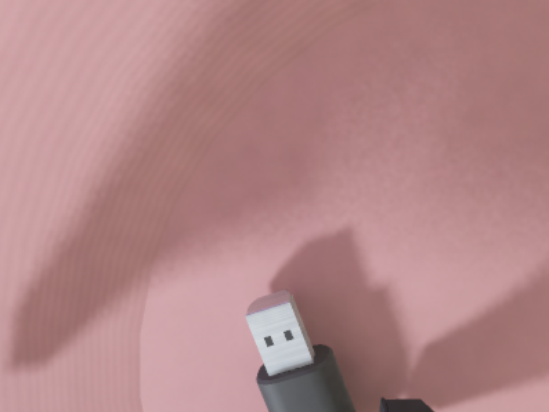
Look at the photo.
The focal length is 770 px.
[INFO] straight-line distance the plug located at 302,387 to the plate located at 233,166 (centimetres): 3.9
[INFO] straight-line distance point 253,136 to point 458,250 (centimetres): 3.9
[INFO] straight-line distance point 13,350 to point 161,28 (centimetres): 6.4
[INFO] straight-line distance point 505,32 to point 165,328 (centimetres): 7.6
[INFO] camera depth of the plate located at 233,166 (centimetres): 13.1
